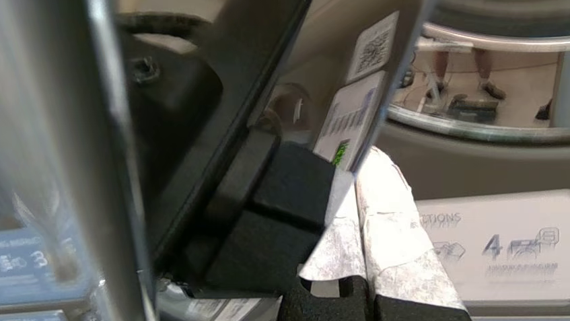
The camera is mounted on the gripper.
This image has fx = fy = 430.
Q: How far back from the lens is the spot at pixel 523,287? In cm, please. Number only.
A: 32.8
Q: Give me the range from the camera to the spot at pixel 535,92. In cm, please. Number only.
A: 28.3
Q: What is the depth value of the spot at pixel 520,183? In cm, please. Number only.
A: 30.4
